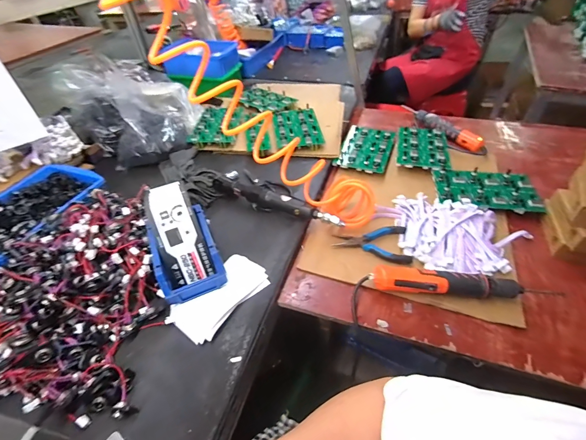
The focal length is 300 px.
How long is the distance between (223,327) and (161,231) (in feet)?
0.615

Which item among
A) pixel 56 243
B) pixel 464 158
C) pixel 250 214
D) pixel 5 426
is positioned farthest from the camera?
pixel 464 158

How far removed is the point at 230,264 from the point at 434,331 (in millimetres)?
367

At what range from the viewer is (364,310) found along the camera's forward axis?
510 mm

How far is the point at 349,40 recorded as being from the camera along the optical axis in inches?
35.76

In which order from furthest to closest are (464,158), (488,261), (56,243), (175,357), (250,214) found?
(464,158), (250,214), (488,261), (56,243), (175,357)

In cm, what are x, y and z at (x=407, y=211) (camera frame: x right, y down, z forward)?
(24.6, -1.8, 63.8)

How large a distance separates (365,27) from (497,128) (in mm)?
864

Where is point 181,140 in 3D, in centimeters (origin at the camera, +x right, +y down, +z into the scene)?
(-30.6, -21.7, 80.9)

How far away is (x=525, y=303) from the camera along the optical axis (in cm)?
51.1

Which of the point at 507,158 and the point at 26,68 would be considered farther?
the point at 26,68

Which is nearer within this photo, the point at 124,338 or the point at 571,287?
the point at 124,338

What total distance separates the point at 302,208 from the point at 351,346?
0.664 metres

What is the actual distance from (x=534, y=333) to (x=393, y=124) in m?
0.691

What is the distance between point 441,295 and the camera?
1.660 feet

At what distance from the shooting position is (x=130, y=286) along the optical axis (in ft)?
1.563

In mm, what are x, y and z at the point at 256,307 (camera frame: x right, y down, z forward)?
(-61, 146, 494)

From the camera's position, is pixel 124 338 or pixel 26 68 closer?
pixel 124 338

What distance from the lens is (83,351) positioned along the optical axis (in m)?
0.414

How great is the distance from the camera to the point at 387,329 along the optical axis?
1.602 feet

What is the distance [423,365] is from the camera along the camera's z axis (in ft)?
3.105

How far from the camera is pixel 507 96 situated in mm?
2037

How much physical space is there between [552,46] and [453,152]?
126.0 centimetres
